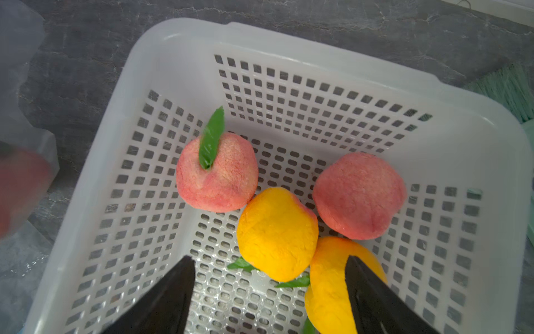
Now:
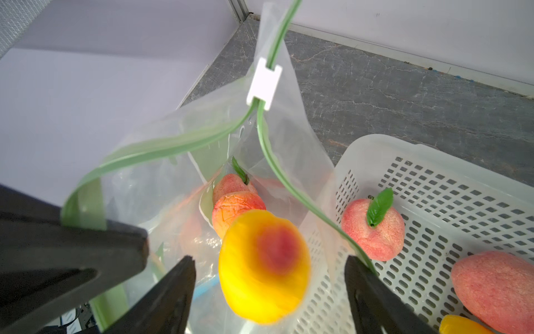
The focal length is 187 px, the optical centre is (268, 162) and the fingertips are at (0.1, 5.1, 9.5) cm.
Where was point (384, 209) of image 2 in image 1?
[218, 139]
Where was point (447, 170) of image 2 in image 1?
[270, 57]
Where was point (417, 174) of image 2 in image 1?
[250, 79]
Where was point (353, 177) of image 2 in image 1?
[177, 106]
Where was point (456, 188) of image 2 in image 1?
[294, 84]
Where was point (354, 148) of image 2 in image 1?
[145, 52]
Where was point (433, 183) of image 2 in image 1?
[270, 86]
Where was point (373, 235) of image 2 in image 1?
[209, 179]
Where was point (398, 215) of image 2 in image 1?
[240, 141]
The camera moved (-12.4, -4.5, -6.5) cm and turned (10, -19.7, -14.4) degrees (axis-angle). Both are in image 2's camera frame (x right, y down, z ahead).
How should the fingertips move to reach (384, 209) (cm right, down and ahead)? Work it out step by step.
Same point in image 1: (218, 139)
Lens distortion: small
Corrected for the turn = (218, 139) rotated by (-10, 19.7, 14.4) degrees = (286, 169)
Disparity in x = 286 - 384 = -98 px
Pixels from centre = 286 - 268 = 18 px
Depth = (focal length * move right - pixels from centre * move ahead) / disparity = (187 * (-12.4) - 18 * (-6.5)) / (-98) = (-2318.8 - (-117)) / (-98) = -2201.8 / (-98) = 22.5 cm
Right of the camera ≈ 14.0 cm
Down from the camera ≈ 5.3 cm
Offset = (right, down, depth) - fingertips = (14.0, 5.3, 22.5) - (0.1, 5.1, 9.5) = (13.9, 0.2, 13.0) cm
Between the fingers? no
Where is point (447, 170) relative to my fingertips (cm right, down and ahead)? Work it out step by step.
Same point in image 1: (270, 57)
Lens distortion: small
Corrected for the turn = (270, 57) rotated by (-10, 19.7, 14.4) degrees = (357, 101)
Disparity in x = 357 - 447 = -90 px
Pixels from centre = 357 - 268 = 89 px
Depth = (focal length * move right - pixels from centre * move ahead) / disparity = (187 * (-12.4) - 89 * (-6.5)) / (-90) = (-2318.8 - (-578.5)) / (-90) = -1740.3 / (-90) = 19.3 cm
Right of the camera = (x - centre x) * depth / focal length = (447 - 268) * 19.3 / 187 = 18.5 cm
Down from the camera = (y - centre y) * depth / focal length = (170 - 162) * 19.3 / 187 = 0.8 cm
Offset = (right, down, depth) - fingertips = (18.5, 0.8, 19.3) - (0.1, 5.1, 9.5) = (18.4, -4.3, 9.8) cm
Between the fingers? no
